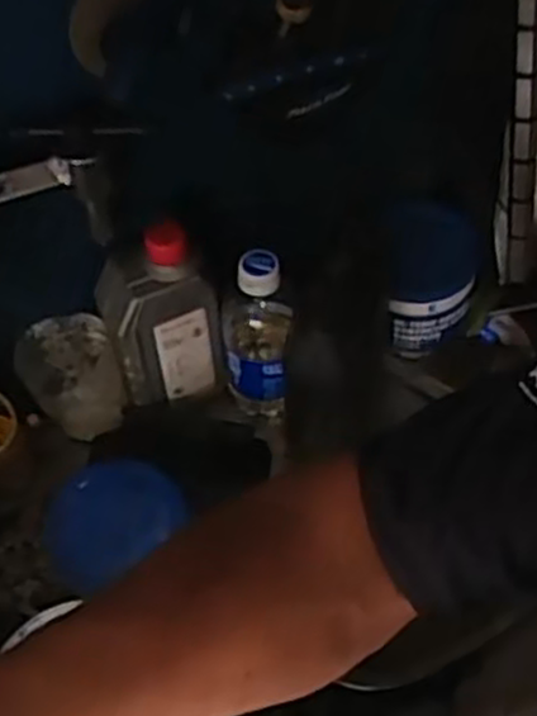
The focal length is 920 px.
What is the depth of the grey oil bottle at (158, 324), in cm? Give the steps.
Opposite edges: (147, 228), (206, 396)
Actual size ≈ 13.4 cm
Size in the image = √((206 − 147)² + (396 − 228)²) = 178 px
Depth = focal length × actual size / size in the image = 920 × 13.4 / 178 = 69.3 cm
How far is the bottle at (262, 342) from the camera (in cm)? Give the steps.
Opposite edges: (265, 249), (250, 412)
Actual size ≈ 12.6 cm
Size in the image = √((265 − 250)² + (412 − 249)²) = 164 px
Depth = focal length × actual size / size in the image = 920 × 12.6 / 164 = 70.7 cm
